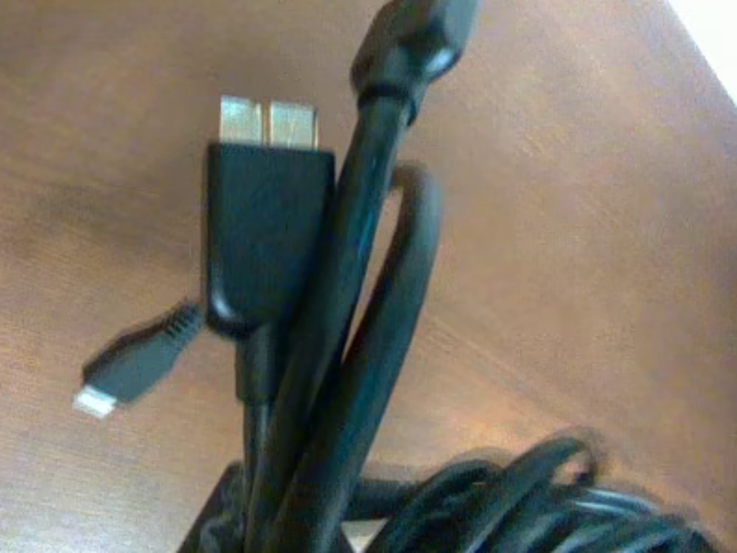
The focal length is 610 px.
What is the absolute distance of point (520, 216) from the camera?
44.9 centimetres

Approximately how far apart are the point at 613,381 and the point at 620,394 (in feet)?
0.07

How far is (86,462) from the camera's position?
0.24 metres

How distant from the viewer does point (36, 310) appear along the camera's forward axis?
0.22 metres

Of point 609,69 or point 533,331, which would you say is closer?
point 533,331

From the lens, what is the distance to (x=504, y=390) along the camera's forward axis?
442mm

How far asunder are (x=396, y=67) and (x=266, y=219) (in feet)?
0.10

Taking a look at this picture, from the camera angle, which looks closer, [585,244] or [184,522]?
[184,522]

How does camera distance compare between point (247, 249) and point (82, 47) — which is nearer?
point (247, 249)

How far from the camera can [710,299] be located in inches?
27.23

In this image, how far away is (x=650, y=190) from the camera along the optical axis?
1.931 ft

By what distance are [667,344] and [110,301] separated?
54.9 cm

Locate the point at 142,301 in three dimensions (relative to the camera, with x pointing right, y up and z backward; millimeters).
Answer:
(-100, -11, -255)

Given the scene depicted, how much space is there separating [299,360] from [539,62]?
1.428 ft

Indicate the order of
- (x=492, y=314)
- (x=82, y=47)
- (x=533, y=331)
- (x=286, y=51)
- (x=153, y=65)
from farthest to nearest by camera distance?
(x=533, y=331) → (x=492, y=314) → (x=286, y=51) → (x=153, y=65) → (x=82, y=47)

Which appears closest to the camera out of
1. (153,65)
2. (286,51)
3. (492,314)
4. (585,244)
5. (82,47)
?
(82,47)

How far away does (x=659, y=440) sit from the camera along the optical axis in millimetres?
618

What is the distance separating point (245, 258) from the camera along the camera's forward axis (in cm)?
8.3

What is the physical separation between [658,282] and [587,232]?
0.14 metres

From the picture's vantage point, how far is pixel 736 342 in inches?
29.54

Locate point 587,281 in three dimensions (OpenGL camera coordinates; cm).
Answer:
(17.4, -0.4, -51.6)

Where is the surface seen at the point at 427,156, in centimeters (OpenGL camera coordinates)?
(3.5, 7.3, -38.0)

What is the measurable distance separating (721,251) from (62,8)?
696mm
